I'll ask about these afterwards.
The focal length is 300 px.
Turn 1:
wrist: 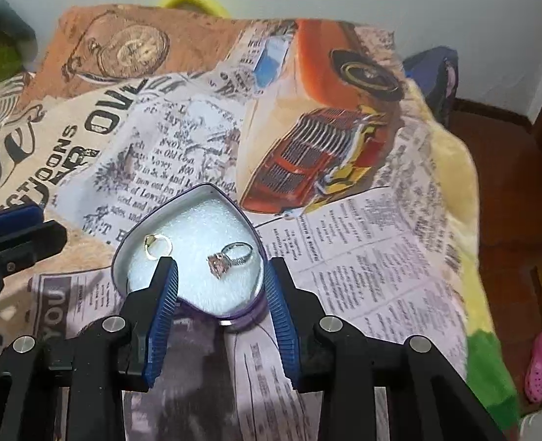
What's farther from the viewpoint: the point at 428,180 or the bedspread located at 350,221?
point at 428,180
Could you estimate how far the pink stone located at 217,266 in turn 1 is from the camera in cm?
19
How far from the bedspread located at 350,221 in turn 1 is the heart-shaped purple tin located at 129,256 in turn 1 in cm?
17
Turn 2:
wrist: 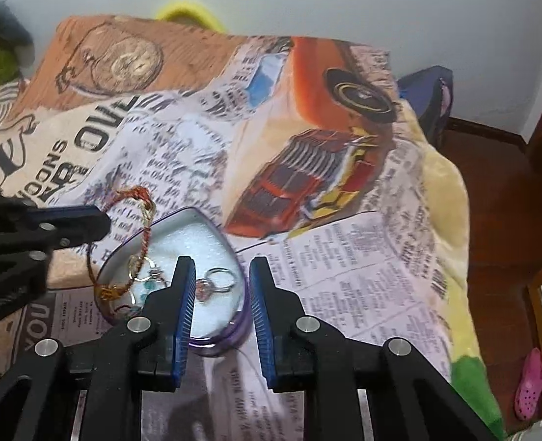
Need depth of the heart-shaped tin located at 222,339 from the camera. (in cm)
17
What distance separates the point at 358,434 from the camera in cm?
5
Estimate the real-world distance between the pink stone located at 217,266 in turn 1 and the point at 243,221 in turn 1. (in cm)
3
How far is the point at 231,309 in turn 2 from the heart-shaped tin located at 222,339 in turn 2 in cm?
2
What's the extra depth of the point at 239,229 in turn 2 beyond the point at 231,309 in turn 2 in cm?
6
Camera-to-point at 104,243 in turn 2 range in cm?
22
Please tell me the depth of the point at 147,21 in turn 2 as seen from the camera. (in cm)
56
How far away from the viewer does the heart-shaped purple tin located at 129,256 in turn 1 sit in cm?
19
